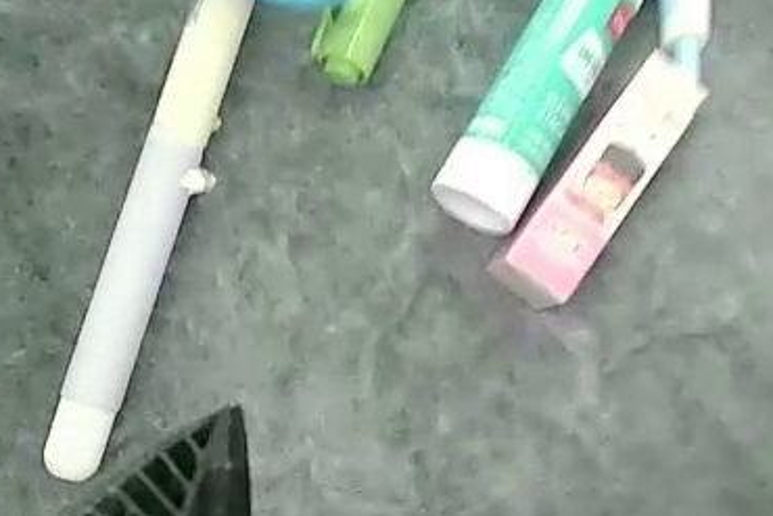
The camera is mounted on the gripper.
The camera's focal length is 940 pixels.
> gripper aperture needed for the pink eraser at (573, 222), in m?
Looks like 0.016 metres.
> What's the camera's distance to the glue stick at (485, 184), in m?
It's 0.195 metres away.
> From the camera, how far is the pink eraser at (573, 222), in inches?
7.8 inches from the camera.
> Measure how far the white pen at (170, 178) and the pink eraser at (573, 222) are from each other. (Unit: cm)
Approximately 8.5 centimetres.
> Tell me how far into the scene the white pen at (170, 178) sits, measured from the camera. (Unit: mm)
About 195 millimetres.
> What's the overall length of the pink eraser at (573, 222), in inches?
Maybe 2.4 inches.
